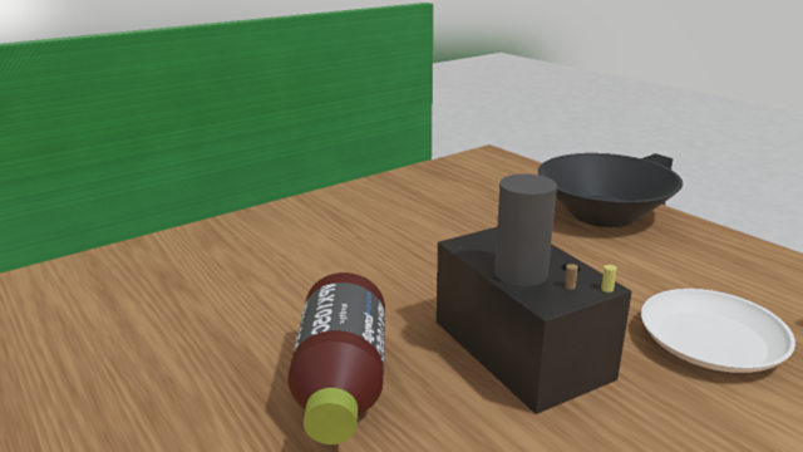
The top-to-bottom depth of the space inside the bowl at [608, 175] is 38 millimeters.
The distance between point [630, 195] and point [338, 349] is 448 millimeters.
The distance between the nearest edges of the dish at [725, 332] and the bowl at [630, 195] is 116 millimeters.
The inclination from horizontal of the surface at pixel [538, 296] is 0°.
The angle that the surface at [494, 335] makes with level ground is 90°.
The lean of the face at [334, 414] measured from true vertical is 0°.
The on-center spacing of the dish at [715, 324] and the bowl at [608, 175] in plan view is 236 millimeters.
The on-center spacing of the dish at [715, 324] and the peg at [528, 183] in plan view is 150 millimeters.
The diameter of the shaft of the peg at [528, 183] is 36 millimeters.
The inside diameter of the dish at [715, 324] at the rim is 98 millimeters.
